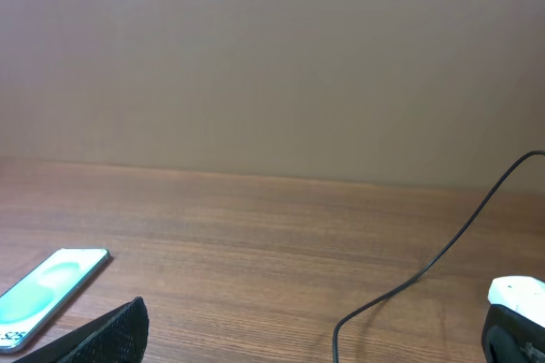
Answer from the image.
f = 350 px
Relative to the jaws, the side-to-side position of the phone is 285mm left.
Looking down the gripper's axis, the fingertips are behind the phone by 175mm.
